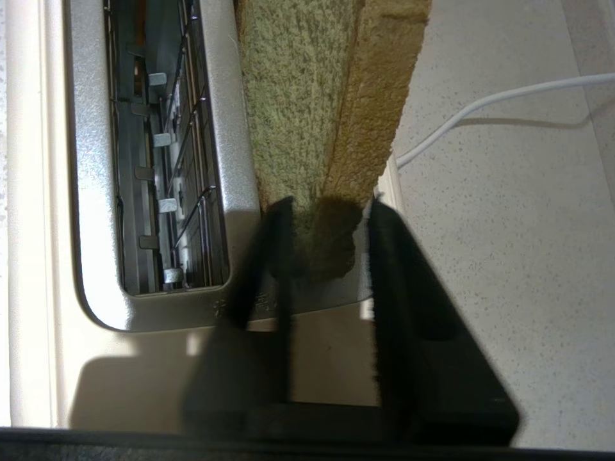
[request] Given pixel column 592, row 277 and pixel column 305, row 269, return the one closer to the camera.
[reply] pixel column 305, row 269
[request] Is it the case that pixel column 200, row 326 lies farther from the camera than pixel column 183, row 50? (Y/N)
[reply] N
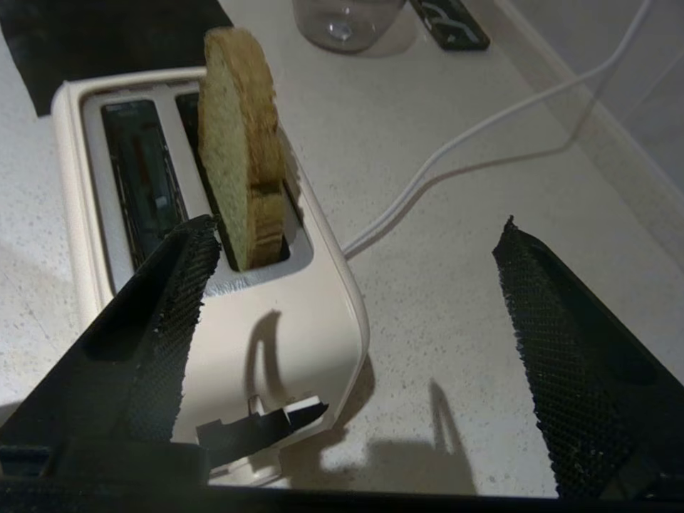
[request] Given pixel column 635, row 383 and the bread seen at column 239, row 142, return the one closer to the camera.
[reply] pixel column 635, row 383
[request] Is it the case that pixel column 268, row 335 lies farther from the camera than pixel column 392, row 153? (Y/N)
[reply] N
